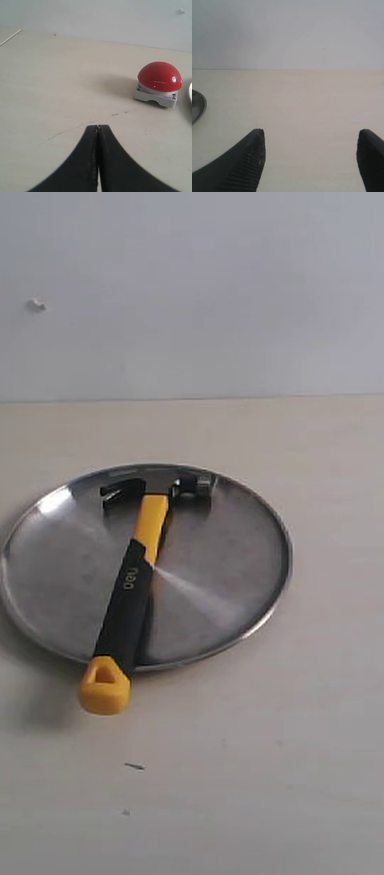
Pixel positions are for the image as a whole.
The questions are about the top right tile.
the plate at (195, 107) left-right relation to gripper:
left
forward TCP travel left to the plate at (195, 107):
315 mm
